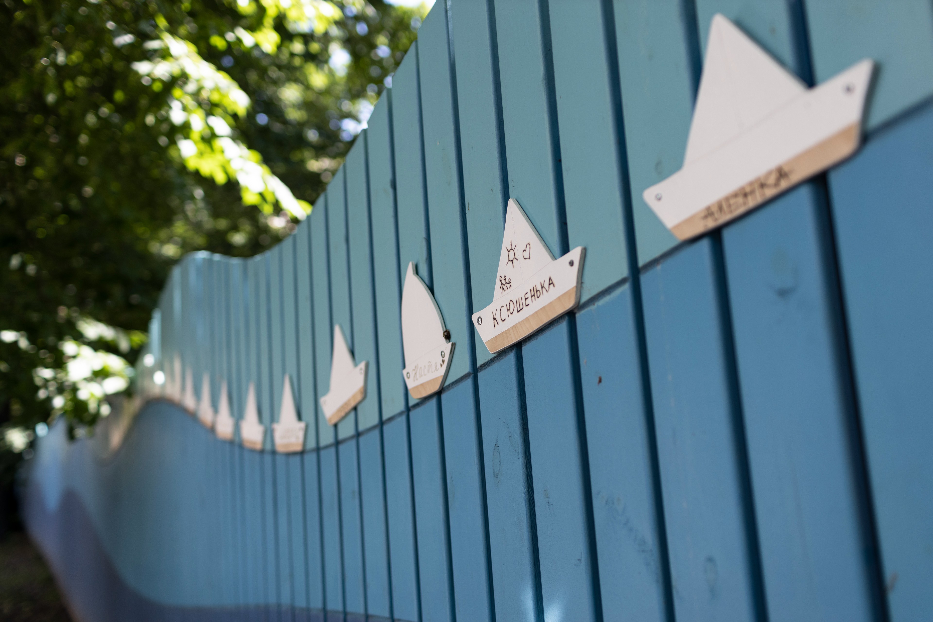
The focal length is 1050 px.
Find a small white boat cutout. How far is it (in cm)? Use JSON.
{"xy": [756, 133], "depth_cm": 71.7}
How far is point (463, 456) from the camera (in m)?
1.074
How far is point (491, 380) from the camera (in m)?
1.018
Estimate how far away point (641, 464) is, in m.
0.817
